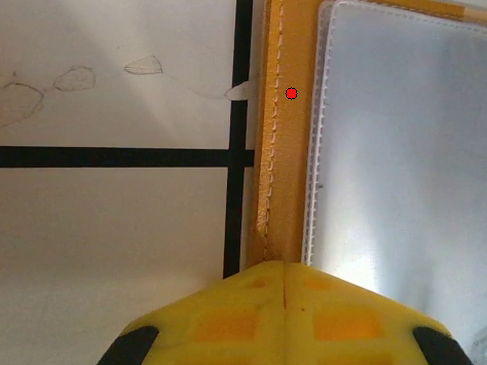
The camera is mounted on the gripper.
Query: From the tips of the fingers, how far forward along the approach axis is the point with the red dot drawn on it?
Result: 1.6cm
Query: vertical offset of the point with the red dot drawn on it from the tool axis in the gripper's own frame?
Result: up 4.1cm
